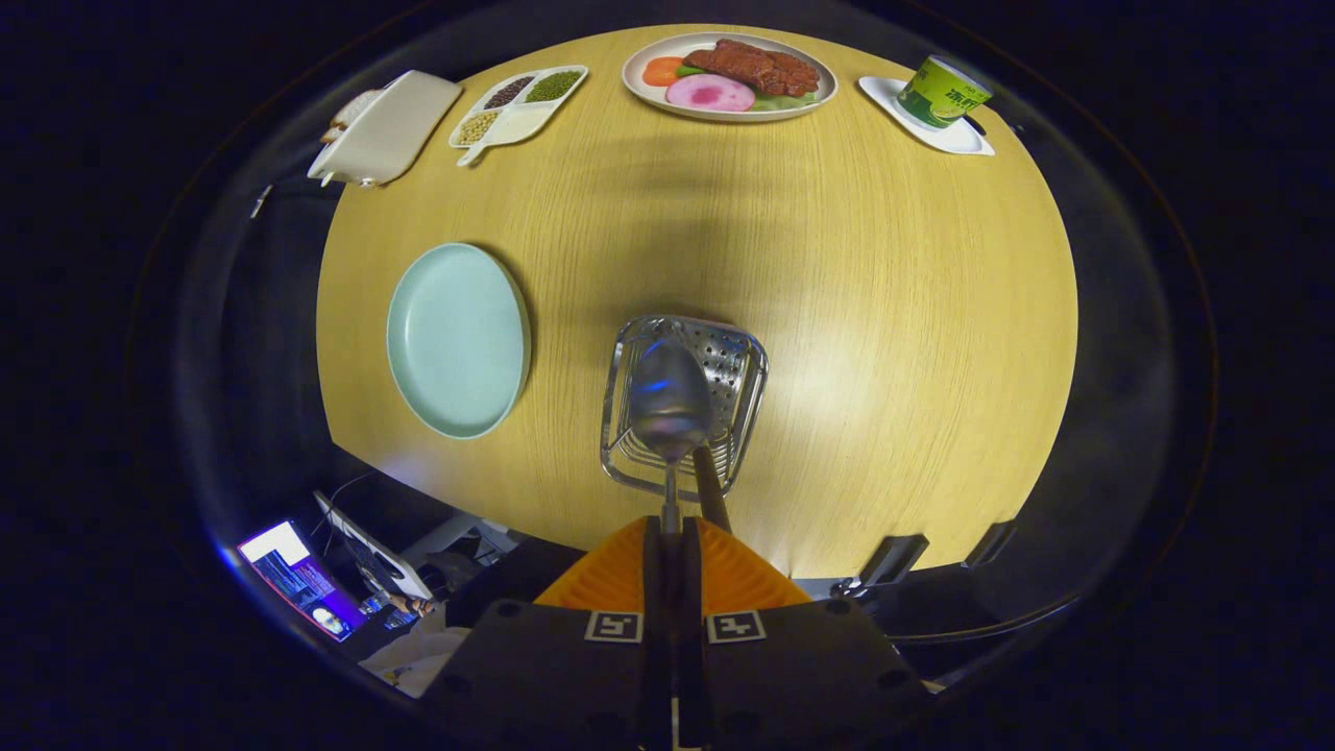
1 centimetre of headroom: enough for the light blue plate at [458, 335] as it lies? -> no
